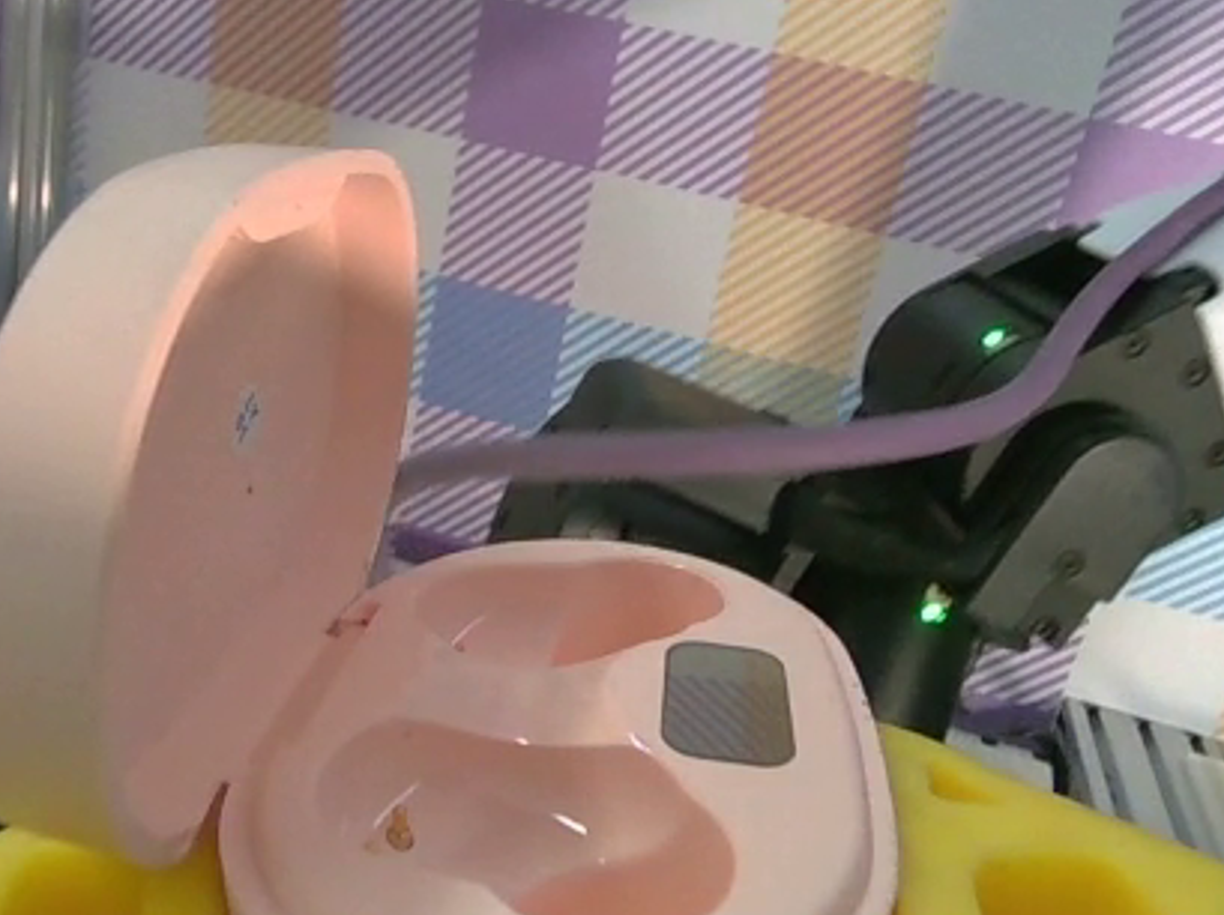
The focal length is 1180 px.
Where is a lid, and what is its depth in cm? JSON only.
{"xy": [279, 318], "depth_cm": 8.6}
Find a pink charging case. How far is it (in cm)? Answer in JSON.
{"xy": [546, 802], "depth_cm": 6.7}
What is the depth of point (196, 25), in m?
0.758
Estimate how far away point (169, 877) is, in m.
0.065
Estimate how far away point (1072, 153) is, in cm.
64.6
